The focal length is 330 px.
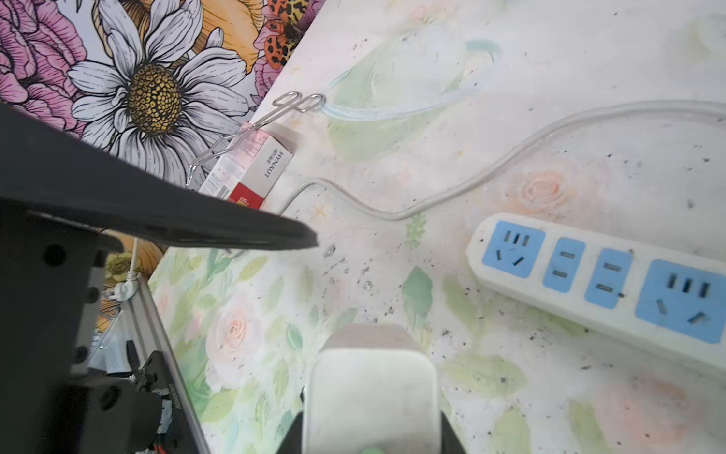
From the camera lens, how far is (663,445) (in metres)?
0.168

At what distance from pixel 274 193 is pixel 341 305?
223mm

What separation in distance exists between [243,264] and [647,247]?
0.431m

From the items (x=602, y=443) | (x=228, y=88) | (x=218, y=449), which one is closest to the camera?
(x=602, y=443)

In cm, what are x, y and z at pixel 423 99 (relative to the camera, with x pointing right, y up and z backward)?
(7.1, 13.7, -38.4)

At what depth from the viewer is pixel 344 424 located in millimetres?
76

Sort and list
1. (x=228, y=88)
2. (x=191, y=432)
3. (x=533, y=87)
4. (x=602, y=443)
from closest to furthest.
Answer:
1. (x=602, y=443)
2. (x=533, y=87)
3. (x=191, y=432)
4. (x=228, y=88)

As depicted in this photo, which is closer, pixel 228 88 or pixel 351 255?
pixel 351 255

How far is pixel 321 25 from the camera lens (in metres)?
0.614

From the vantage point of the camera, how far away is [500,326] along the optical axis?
0.238 metres

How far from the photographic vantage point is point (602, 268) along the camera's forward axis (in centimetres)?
19.3

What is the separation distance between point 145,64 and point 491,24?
1.772 ft

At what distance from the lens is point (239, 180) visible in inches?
18.23

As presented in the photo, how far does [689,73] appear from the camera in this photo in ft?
0.771

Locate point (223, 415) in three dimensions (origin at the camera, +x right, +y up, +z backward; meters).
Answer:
(-0.157, -0.198, -0.363)

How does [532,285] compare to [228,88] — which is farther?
[228,88]

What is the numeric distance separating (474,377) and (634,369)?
0.313 feet

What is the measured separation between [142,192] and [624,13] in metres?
0.384

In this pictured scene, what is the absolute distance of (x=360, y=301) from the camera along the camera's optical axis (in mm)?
318

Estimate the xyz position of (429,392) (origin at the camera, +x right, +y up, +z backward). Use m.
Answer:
(0.016, -0.038, -0.078)

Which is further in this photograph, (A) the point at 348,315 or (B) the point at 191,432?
(B) the point at 191,432

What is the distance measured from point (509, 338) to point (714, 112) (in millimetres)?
197

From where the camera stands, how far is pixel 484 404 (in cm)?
22.3
